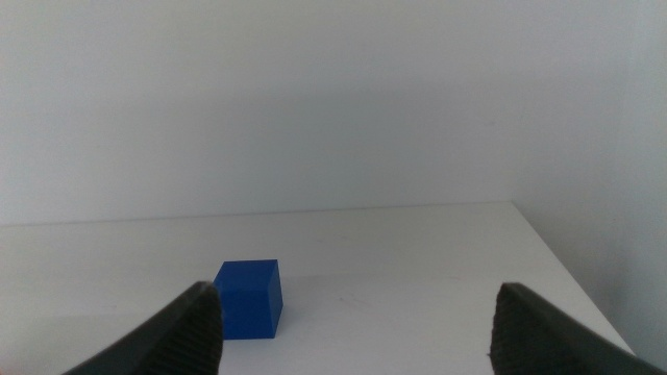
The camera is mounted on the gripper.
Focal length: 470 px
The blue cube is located 11.5 in from the end effector's fingertips.
